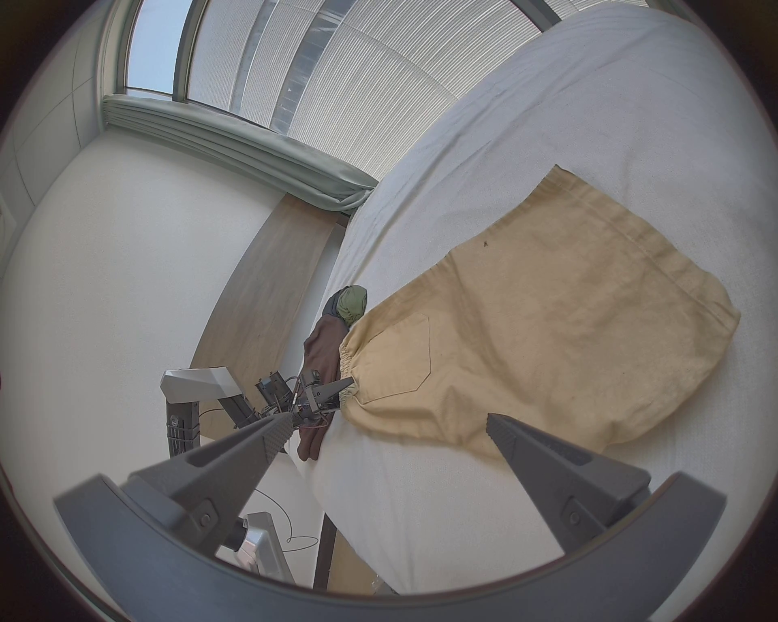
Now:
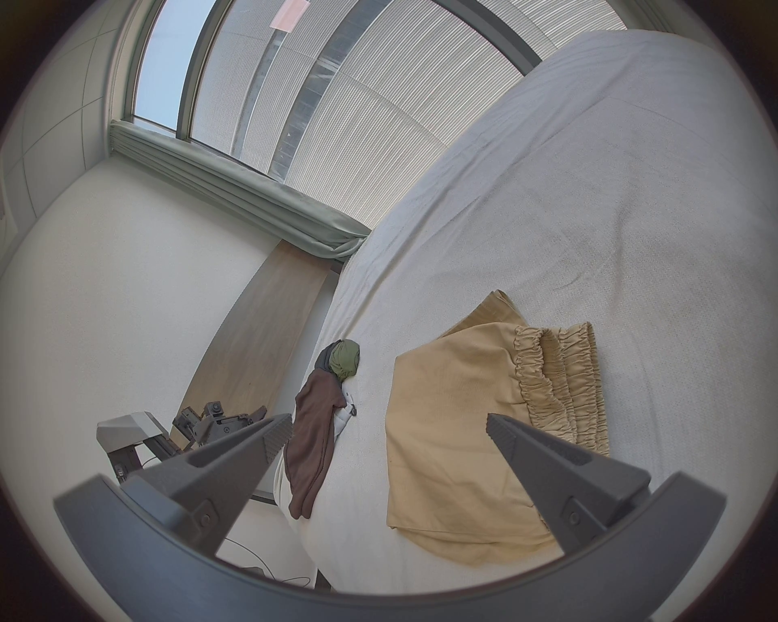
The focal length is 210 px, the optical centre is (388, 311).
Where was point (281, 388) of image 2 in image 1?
[290, 339]
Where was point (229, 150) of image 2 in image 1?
[227, 106]
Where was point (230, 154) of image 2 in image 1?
[229, 110]
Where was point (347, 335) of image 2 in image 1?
[354, 281]
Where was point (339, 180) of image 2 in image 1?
[345, 130]
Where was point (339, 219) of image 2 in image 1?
[345, 170]
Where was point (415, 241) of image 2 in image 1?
[424, 186]
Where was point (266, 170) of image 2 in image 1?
[268, 125]
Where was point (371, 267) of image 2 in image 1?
[379, 216]
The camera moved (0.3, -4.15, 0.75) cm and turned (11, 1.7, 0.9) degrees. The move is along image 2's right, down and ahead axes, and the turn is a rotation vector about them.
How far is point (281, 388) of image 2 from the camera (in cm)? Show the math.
Same point in image 1: (290, 339)
Lens distortion: too large to triangulate
Estimated depth ≈ 90.3 cm
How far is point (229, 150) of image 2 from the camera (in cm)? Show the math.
Same point in image 1: (227, 106)
Lens distortion: too large to triangulate
Estimated depth ≈ 94.9 cm
